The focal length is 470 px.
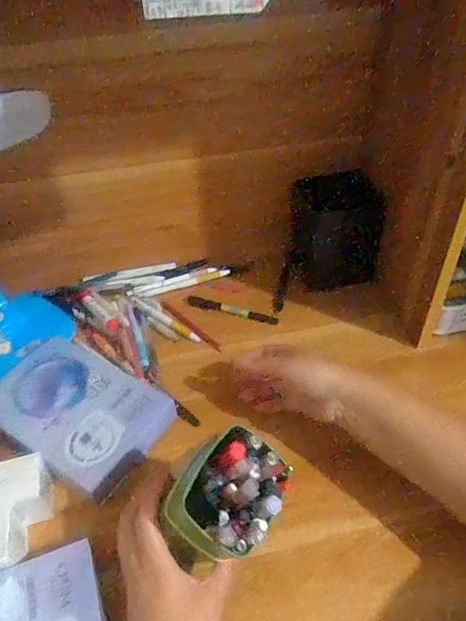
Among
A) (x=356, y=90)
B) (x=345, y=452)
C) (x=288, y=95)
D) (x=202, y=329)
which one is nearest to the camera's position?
(x=345, y=452)

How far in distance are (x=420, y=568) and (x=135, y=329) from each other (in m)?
0.43

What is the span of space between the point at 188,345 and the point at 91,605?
0.32 metres

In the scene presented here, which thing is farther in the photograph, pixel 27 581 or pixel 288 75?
pixel 288 75

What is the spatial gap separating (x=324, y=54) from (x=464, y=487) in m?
0.47

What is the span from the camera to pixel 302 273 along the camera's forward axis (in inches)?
26.42

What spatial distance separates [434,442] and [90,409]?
35.9 centimetres

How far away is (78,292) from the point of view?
69.8 centimetres

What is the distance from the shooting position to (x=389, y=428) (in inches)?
17.23

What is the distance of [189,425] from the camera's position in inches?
21.44

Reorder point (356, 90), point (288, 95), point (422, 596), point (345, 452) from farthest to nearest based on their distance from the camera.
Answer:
point (288, 95)
point (356, 90)
point (345, 452)
point (422, 596)

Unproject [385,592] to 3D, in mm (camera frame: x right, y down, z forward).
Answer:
(134, 247, 409)

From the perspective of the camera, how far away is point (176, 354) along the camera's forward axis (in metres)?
0.62

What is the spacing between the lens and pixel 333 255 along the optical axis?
635 mm

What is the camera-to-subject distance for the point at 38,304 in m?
0.68

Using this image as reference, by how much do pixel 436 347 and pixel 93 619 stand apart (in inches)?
20.20

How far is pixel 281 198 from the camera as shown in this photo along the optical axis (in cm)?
65.0

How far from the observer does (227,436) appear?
371mm

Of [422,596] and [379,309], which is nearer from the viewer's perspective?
[422,596]

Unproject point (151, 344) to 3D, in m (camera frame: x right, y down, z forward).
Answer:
(-0.110, 0.046, 0.630)

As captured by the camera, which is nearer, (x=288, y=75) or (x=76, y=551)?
(x=76, y=551)

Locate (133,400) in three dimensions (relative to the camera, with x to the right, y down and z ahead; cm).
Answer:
(-11.4, 10.3, 53.5)

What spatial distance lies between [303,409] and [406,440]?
0.11 meters
